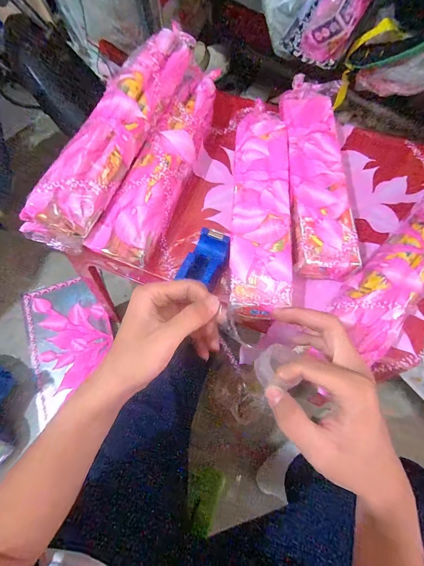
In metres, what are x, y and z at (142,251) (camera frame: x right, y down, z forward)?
(-0.104, -0.047, 0.449)

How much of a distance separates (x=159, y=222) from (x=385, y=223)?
1.227 ft

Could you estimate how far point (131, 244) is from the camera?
0.441 m

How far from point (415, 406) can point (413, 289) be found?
1.988ft

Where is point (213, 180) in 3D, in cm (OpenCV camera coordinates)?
(0.3, -19.7, 57.4)

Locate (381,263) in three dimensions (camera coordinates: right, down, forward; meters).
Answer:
(0.236, -0.027, 0.416)

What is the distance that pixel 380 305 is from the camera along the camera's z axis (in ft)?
1.257

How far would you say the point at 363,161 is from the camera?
0.560 meters

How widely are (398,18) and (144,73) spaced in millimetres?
477

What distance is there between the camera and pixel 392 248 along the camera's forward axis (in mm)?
427

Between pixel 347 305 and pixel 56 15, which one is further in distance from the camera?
pixel 56 15

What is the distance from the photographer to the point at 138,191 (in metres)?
0.460

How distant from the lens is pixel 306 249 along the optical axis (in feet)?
1.403

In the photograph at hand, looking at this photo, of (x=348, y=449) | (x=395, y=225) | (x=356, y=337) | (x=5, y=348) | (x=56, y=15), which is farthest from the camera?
(x=56, y=15)

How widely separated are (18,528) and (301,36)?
863 mm

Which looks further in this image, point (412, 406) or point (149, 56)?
point (412, 406)

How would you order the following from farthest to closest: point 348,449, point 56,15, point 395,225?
point 56,15 > point 395,225 > point 348,449

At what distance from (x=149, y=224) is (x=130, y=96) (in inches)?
7.87

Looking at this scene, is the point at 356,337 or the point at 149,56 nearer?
the point at 356,337

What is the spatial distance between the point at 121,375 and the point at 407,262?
38.8cm

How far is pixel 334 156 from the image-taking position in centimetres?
49.0

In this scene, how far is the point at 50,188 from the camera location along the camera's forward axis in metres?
0.403

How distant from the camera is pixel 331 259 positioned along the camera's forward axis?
424 mm
